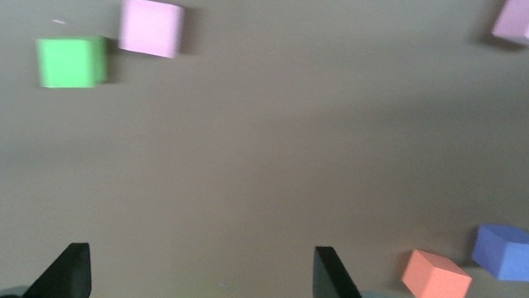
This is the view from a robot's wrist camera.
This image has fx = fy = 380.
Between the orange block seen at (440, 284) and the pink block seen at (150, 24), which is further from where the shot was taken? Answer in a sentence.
The orange block sits farther back.
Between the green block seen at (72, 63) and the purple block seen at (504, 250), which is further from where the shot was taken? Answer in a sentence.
The purple block sits farther back.
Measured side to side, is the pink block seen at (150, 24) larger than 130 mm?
no
